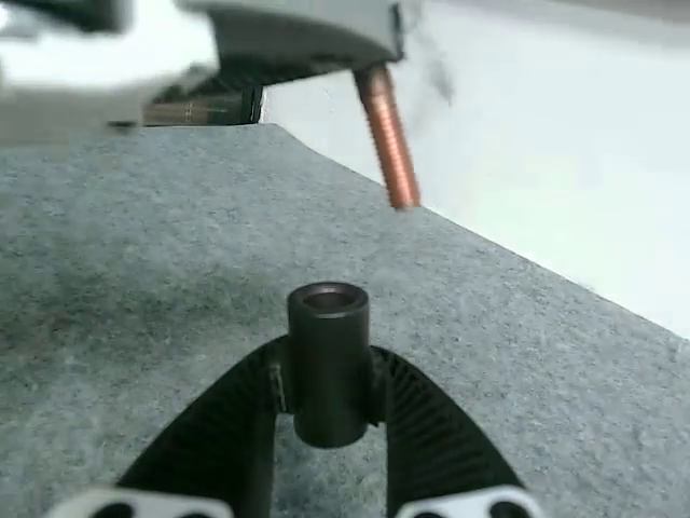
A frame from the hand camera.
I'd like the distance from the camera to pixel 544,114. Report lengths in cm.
Roughly 45.2 cm
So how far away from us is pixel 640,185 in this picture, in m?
Roughly 0.411 m
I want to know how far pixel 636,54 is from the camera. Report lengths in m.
Roughly 0.392 m
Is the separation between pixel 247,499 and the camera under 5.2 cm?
Nope
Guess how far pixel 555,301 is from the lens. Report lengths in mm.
Roughly 424 mm
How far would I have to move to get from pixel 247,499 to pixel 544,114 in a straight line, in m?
Roughly 0.454 m
